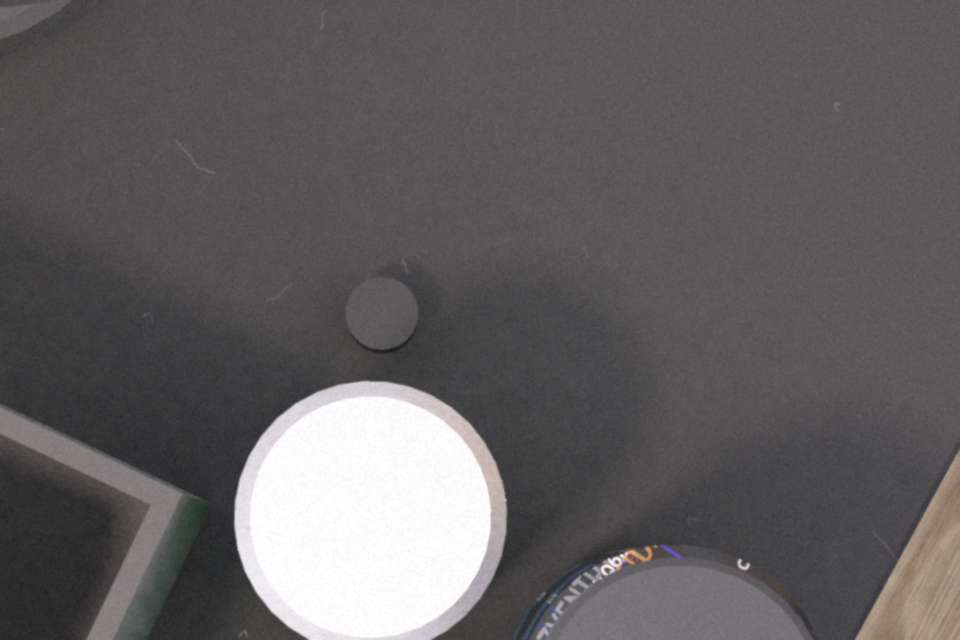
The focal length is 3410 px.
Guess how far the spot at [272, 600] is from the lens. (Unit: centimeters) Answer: 82.3 centimeters
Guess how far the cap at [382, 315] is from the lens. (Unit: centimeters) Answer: 93.0 centimeters
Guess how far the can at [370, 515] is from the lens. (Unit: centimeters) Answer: 82.3 centimeters
